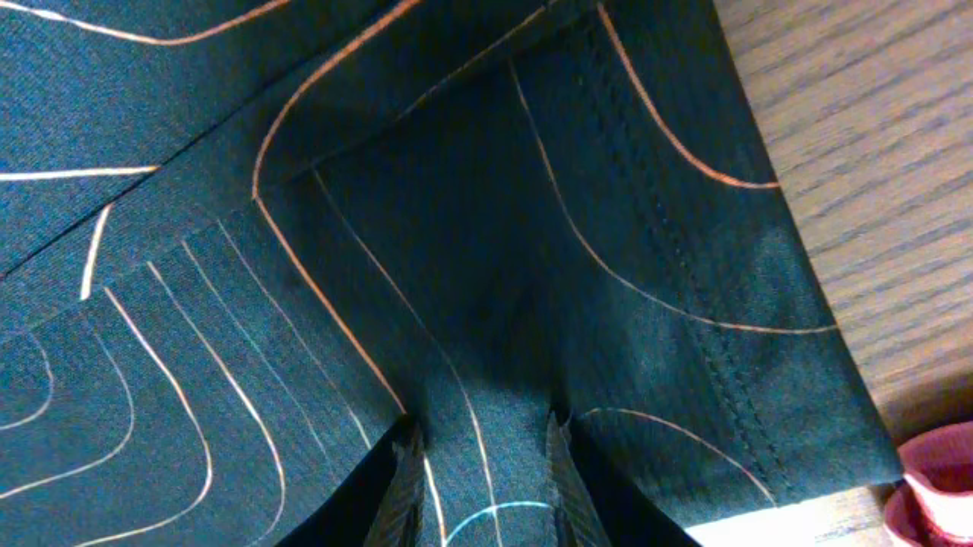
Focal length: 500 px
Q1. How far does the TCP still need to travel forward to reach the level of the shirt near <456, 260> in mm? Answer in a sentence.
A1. In the gripper's forward direction, the gap from the tips to the shirt near <456, 260> measures 5 millimetres.

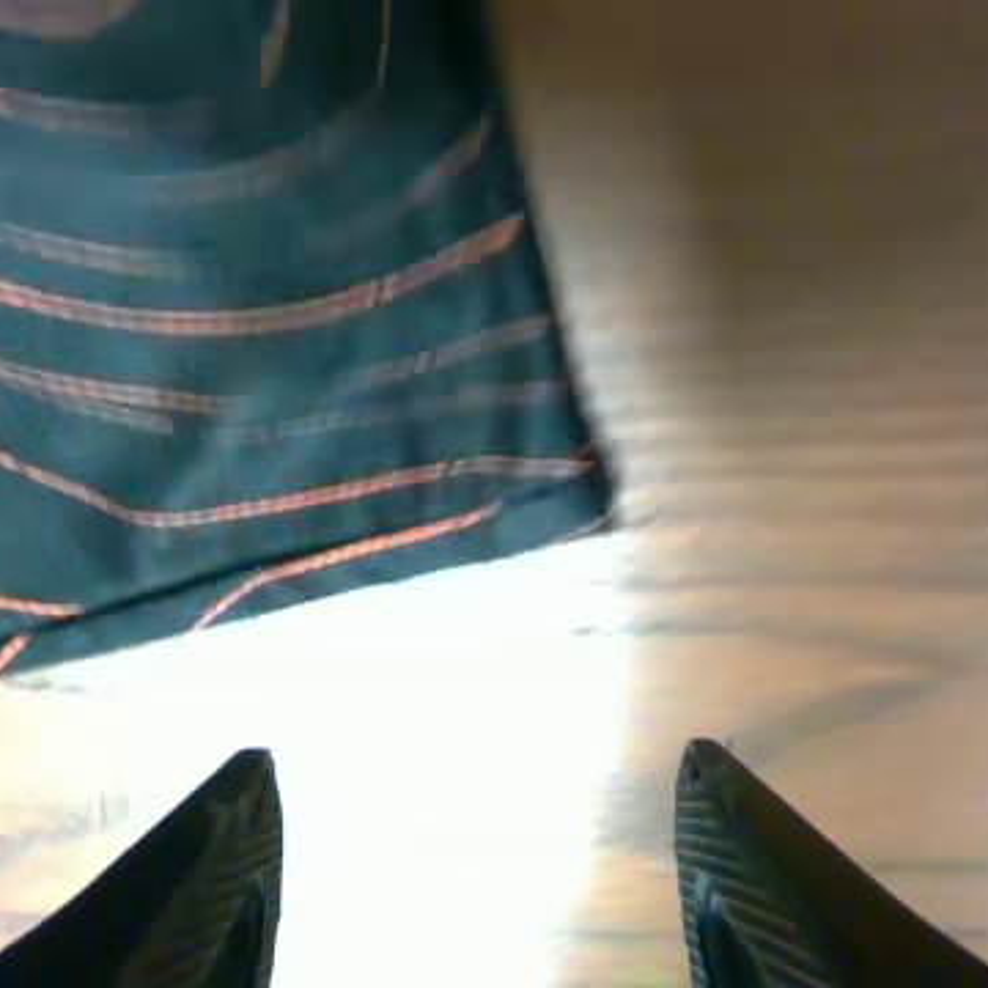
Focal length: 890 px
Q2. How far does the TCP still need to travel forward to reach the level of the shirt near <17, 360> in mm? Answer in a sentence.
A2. In the gripper's forward direction, the gap from the tips to the shirt near <17, 360> measures 41 millimetres.

